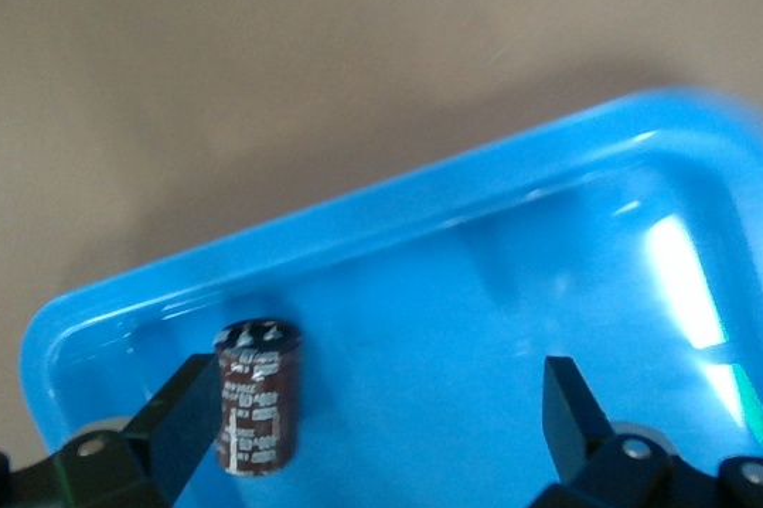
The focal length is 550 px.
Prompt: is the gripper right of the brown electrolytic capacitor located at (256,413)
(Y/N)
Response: Y

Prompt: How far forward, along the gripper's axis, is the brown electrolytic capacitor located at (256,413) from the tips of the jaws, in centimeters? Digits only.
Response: 1.6

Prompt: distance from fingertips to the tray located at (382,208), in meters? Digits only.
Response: 0.054

